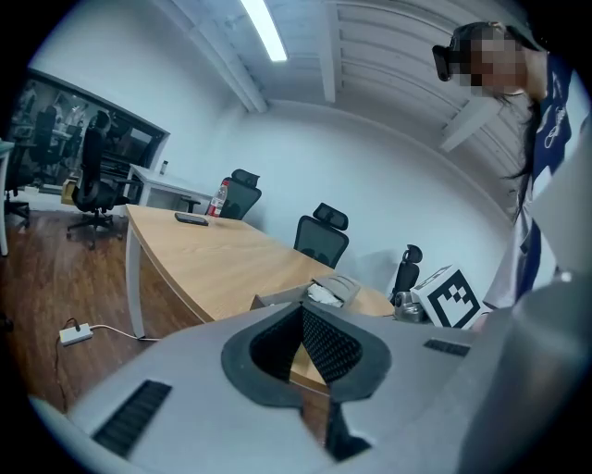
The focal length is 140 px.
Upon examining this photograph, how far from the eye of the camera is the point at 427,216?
4.666 ft

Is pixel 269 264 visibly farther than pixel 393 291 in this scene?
No

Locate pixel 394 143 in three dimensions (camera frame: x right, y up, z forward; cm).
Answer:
(129.8, 122.8, 147.1)

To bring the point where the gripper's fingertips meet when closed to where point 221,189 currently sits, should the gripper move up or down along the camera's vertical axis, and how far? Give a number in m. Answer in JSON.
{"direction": "up", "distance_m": 0.290}

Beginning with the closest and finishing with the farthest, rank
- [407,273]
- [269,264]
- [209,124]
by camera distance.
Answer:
[269,264] → [407,273] → [209,124]

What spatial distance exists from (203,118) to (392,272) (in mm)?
3629

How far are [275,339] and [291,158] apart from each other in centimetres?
204.1

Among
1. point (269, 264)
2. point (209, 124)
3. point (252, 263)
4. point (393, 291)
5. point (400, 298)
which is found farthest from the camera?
point (209, 124)

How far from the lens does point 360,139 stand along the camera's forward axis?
157.5cm

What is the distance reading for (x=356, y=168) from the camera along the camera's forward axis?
63.27 inches

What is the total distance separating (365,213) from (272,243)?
1281mm

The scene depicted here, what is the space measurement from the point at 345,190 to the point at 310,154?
68.5cm

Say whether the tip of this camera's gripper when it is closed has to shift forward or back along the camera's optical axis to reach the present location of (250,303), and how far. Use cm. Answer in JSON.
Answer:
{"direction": "forward", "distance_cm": 16.7}

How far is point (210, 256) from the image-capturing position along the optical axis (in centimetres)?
36.9

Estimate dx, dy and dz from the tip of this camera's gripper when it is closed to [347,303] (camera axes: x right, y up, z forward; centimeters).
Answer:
(13.7, -14.9, 26.7)

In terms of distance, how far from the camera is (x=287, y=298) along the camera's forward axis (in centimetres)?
31.9

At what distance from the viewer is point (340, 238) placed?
1.289 metres

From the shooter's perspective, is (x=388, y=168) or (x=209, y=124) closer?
(x=388, y=168)

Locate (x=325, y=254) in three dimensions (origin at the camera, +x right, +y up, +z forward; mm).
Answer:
(243, -175, 1246)

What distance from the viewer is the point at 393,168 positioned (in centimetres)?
150.0

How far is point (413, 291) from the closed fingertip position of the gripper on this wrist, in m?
0.152

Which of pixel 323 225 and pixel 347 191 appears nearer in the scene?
pixel 323 225

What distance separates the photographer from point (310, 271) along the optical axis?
66.6 centimetres

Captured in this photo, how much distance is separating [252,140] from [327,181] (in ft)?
4.606

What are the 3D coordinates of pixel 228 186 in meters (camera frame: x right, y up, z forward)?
(-0.794, 0.554, 1.462)

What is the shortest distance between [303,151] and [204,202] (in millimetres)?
1563

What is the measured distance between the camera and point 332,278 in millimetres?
488
